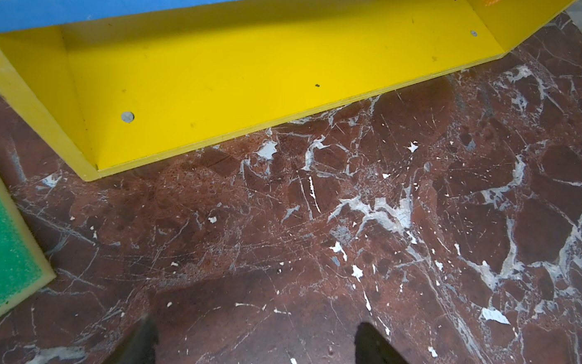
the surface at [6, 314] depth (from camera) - 15.6 cm
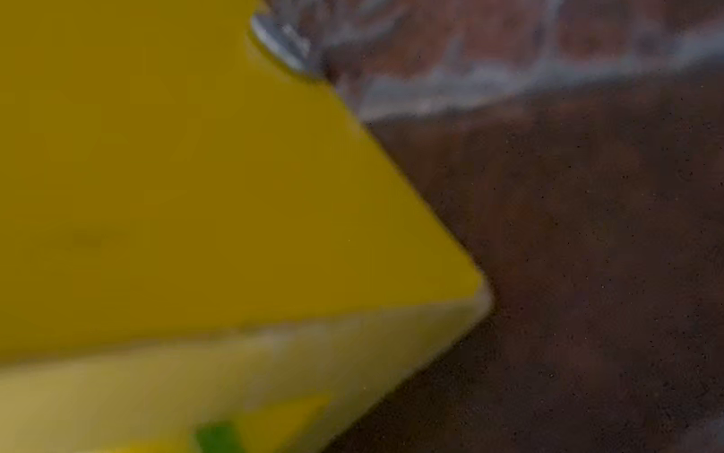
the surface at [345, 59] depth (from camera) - 7.7 cm
